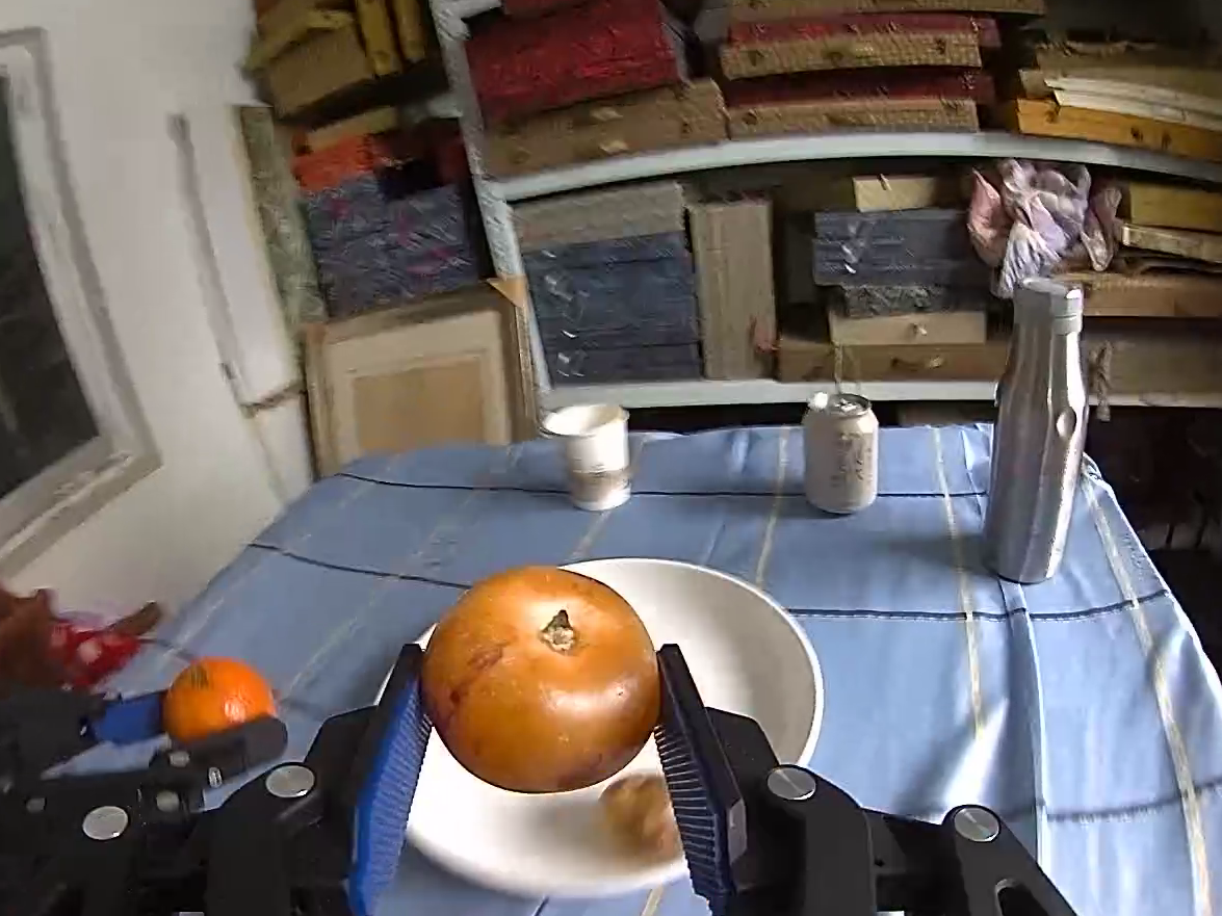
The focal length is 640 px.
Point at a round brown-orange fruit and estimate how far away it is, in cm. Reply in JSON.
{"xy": [542, 684], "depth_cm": 10.1}
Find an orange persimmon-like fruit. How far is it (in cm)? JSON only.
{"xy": [213, 694], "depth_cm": 20.6}
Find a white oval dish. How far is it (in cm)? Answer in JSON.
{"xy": [750, 656], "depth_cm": 37.3}
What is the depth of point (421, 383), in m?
1.526
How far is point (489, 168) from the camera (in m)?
1.315
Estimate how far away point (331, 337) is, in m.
1.606
